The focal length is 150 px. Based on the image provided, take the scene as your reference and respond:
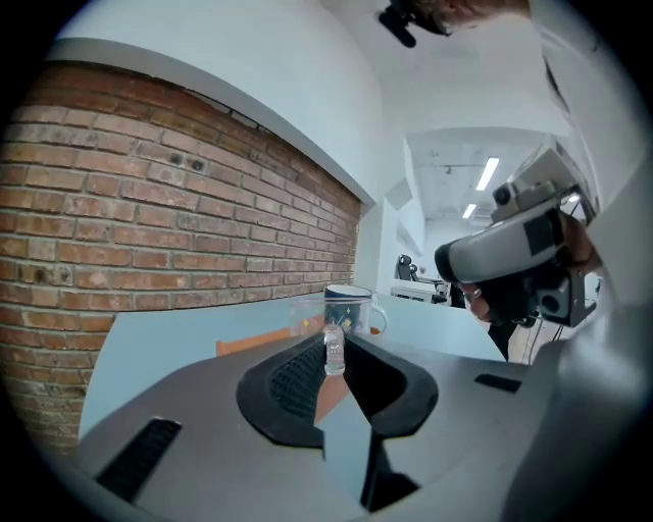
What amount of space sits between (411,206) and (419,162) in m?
1.084

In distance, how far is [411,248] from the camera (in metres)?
3.296

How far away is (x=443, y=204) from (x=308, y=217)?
15.928ft

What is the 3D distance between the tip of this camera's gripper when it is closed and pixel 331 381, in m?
0.101

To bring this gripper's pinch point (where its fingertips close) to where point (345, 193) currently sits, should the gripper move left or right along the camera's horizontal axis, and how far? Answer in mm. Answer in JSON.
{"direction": "right", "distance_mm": 99}

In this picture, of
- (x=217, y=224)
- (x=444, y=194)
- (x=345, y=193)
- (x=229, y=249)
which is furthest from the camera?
(x=444, y=194)

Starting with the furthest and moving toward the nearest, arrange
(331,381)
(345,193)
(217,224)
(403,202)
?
1. (403,202)
2. (345,193)
3. (217,224)
4. (331,381)

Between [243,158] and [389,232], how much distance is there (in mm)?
1092

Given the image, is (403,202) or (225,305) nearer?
(225,305)

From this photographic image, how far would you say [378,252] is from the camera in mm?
1074

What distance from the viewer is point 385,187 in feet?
3.467

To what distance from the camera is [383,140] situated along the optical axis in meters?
1.069

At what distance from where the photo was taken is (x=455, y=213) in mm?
4022

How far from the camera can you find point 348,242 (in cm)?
106.8

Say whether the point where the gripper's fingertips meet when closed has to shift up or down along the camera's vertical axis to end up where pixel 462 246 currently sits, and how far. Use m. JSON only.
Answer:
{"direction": "up", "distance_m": 0.061}

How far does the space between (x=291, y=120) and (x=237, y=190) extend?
0.311 meters

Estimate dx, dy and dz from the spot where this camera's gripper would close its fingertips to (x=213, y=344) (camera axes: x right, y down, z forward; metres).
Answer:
(-0.248, 0.123, 0.142)

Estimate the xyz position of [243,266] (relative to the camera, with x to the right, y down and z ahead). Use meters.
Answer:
(-0.304, 0.025, 0.504)

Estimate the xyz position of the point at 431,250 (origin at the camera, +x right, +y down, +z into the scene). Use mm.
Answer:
(3276, -297, 4448)

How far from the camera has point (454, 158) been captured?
2.005 meters

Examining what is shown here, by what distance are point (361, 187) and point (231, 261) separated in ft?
2.629

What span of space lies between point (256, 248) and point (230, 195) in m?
0.208

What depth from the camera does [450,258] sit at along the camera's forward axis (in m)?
0.072

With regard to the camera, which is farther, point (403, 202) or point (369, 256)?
point (403, 202)

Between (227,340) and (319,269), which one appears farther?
(319,269)

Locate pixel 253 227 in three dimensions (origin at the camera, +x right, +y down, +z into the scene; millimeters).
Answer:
(-275, -115, 520)

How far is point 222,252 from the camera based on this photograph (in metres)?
0.441
